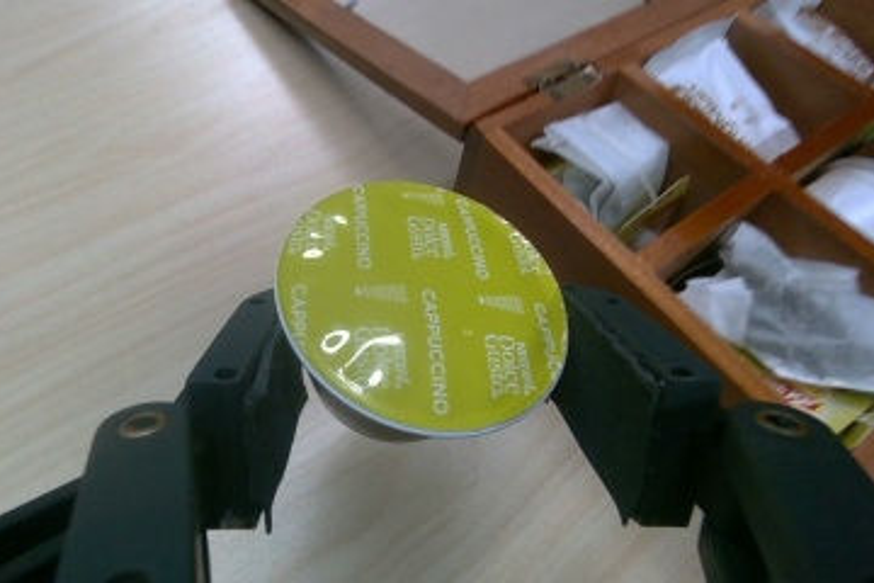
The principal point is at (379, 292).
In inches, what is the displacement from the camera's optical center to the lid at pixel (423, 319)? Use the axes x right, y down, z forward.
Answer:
0.3, 0.2, 3.4
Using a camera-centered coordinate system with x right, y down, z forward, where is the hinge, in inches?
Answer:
2.6, -2.9, 7.1
